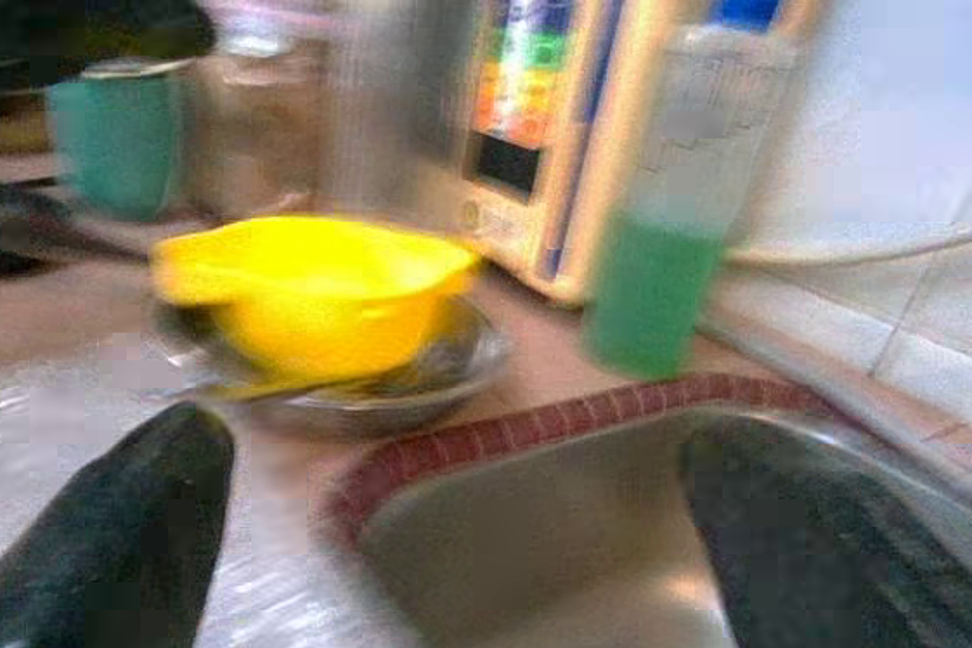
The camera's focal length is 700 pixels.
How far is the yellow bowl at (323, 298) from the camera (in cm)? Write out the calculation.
Physical span ~ 11.9 cm
Edge pixels: (165, 298), (444, 298)
Apparent span = 444 - 165 = 279 px
Depth = focal length * physical span / apparent span = 700 * 11.9 / 279 = 29.9 cm
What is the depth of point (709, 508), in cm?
9.4
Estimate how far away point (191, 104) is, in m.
0.474
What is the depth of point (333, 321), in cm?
27.7
